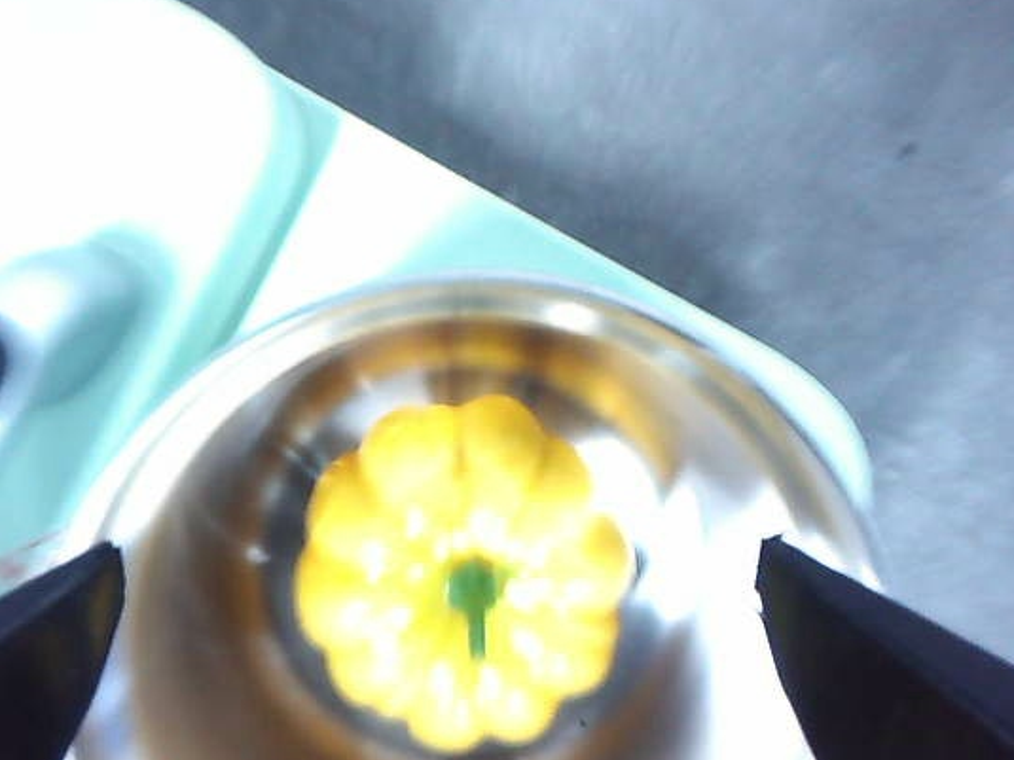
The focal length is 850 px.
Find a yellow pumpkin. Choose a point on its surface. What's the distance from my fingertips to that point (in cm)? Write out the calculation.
Where the fingertips would meet: pixel (444, 568), depth ≈ 12.3 cm
Yellow pumpkin: pixel (465, 599), depth ≈ 18.8 cm
Forward = object depth - fingertip depth = 18.8 - 12.3 = 6.5 cm
Right of the fingertips ≈ 0.5 cm
Down from the fingertips ≈ 2.2 cm
Distance = sqrt(forward^2 + right^2 + down^2) = sqrt(6.5^2 + 0.5^2 + 2.2^2) = 6.9 cm
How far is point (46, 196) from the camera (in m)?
0.194
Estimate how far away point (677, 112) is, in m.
0.285
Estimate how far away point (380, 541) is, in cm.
18.9
